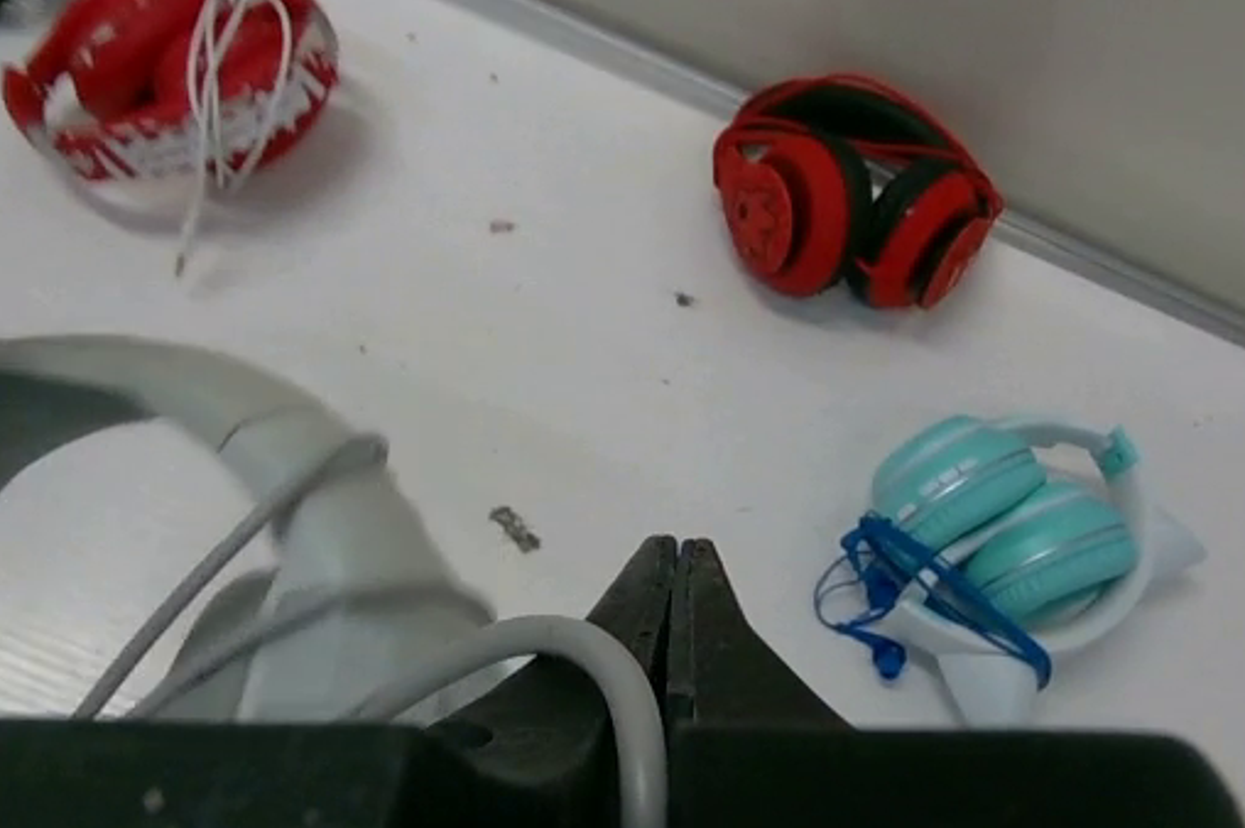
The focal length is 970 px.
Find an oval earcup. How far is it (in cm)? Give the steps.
Pixel: (930, 199)
Endpoints: (895, 306), (951, 163)
Apparent size = sqrt((951 - 895)^2 + (306 - 163)^2) = 154 px
Actual size: about 8.3 cm
Distance = focal length * actual size / apparent size = 970 * 8.3 / 154 = 52.3 cm
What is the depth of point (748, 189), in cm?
52.0
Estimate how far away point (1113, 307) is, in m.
0.622
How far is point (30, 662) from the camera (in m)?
0.393
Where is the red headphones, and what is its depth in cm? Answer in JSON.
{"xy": [809, 224], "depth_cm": 50.5}
